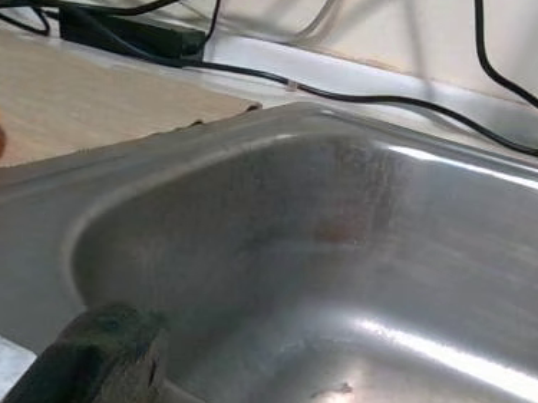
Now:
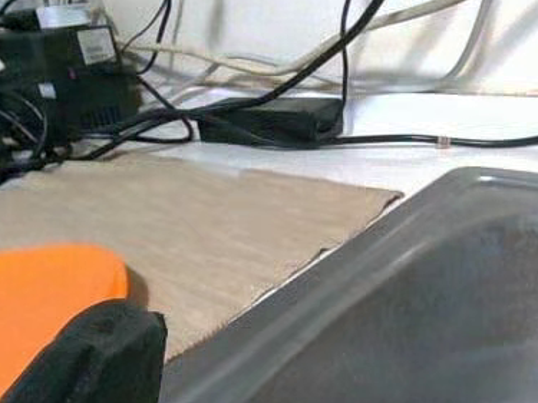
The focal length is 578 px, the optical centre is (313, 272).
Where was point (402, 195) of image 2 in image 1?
[260, 106]
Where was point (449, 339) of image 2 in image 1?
[288, 220]
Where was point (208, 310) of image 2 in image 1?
[106, 137]
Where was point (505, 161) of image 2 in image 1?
[340, 107]
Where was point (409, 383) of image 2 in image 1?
[254, 247]
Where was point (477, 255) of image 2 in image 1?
[318, 158]
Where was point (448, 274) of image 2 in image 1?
[296, 165]
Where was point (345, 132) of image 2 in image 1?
[206, 60]
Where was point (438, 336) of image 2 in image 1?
[281, 214]
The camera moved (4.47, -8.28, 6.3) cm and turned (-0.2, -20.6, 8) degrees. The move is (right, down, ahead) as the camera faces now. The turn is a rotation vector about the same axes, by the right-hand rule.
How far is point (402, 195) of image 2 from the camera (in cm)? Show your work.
Same point in image 1: (260, 106)
Lens distortion: small
With the camera's turn undone = (260, 106) rotated by (0.2, 20.6, -8) degrees = (447, 94)
Shift in y = 94 - 195 = -101 px
Pixels from centre = 94 - 272 = -178 px
Depth = (focal length * move down - pixels from centre * move ahead) / shift = (578 * (-8.28) - (-178) * 6.3) / (-101) = (-4785.84 - (-1121.4)) / (-101) = -3664.44 / (-101) = 36.3 cm
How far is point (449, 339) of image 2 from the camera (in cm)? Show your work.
Same point in image 1: (288, 220)
Lens distortion: small
With the camera's turn undone = (288, 220) rotated by (0.2, 20.6, -8) degrees = (494, 204)
Shift in y = 204 - 339 = -135 px
Pixels from centre = 204 - 272 = -68 px
Depth = (focal length * move down - pixels from centre * move ahead) / shift = (578 * (-8.28) - (-68) * 6.3) / (-135) = (-4785.84 - (-428.4)) / (-135) = -4357.44 / (-135) = 32.3 cm
